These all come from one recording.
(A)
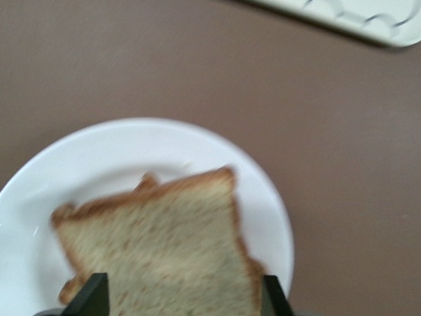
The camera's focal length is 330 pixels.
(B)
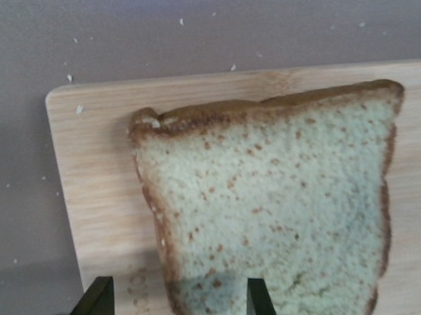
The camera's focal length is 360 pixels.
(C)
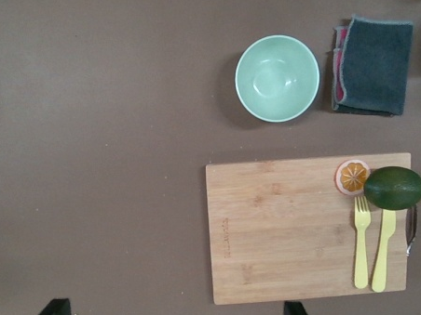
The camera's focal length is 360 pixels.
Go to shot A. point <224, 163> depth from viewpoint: 242 millimetres
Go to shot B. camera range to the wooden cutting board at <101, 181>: 158 millimetres
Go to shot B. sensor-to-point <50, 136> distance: 161 millimetres
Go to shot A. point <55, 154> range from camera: 217 millimetres
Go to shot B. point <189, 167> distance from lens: 146 millimetres
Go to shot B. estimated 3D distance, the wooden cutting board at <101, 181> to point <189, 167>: 41 millimetres
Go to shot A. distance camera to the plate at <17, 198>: 215 millimetres
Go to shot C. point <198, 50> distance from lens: 559 millimetres
